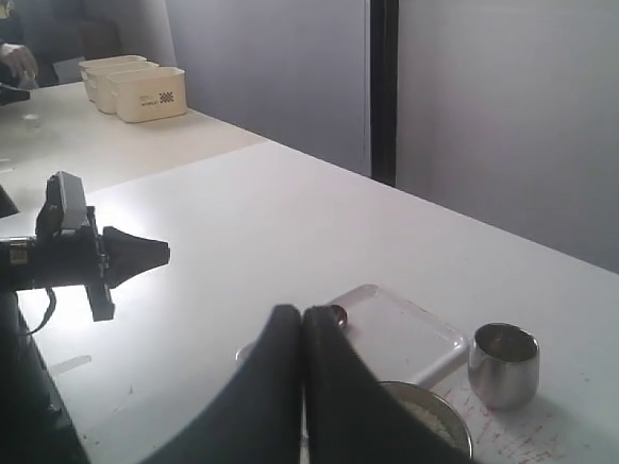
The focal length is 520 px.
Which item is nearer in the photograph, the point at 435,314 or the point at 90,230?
the point at 90,230

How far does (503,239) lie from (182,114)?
1.294 metres

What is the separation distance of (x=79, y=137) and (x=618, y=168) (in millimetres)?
1518

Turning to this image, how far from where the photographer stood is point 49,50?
3.211 m

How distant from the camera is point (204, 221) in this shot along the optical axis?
1.078 metres

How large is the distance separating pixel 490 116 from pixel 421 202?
1.468 ft

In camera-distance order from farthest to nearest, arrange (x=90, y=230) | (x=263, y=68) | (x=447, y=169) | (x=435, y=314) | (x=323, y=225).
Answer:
(x=263, y=68), (x=447, y=169), (x=323, y=225), (x=435, y=314), (x=90, y=230)

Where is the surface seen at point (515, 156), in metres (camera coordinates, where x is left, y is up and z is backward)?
(-0.533, 0.197, -1.373)

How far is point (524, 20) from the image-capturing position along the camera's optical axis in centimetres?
122.9

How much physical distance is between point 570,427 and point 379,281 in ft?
1.109

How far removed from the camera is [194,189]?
1.236m

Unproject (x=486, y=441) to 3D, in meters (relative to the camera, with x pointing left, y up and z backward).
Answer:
(-0.187, -0.221, -0.577)

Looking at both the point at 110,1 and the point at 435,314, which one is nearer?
the point at 435,314

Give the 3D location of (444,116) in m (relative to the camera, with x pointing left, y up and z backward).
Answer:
(-0.387, 0.335, -1.510)

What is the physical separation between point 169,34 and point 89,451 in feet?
8.290

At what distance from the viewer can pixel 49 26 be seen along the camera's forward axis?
10.433ft

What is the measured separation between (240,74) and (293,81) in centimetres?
39.4

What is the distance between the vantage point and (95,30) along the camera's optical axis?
333.5cm

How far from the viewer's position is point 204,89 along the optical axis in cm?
259.6

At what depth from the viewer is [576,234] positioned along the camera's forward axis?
1319 millimetres

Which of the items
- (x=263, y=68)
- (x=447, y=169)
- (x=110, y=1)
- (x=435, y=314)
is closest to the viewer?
(x=435, y=314)

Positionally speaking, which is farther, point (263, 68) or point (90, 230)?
point (263, 68)

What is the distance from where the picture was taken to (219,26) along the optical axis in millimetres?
2270
